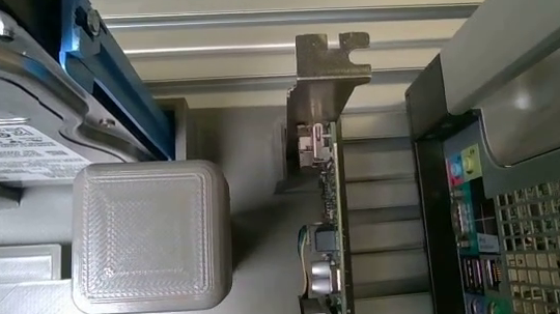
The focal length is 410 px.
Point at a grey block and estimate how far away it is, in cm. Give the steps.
Position in the image: (149, 237)
Edge pixels: (72, 240), (230, 234)
Size in pixels = sqrt((230 - 72)^2 + (240 - 234)^2) = 158 px
Physical size: about 2.9 cm
Depth = focal length * physical size / size in pixels = 410 * 2.9 / 158 = 7.5 cm
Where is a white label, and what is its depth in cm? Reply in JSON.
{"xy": [7, 145], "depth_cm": 13.5}
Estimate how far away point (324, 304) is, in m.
0.141
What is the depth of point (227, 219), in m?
0.080
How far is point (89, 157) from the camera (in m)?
0.154
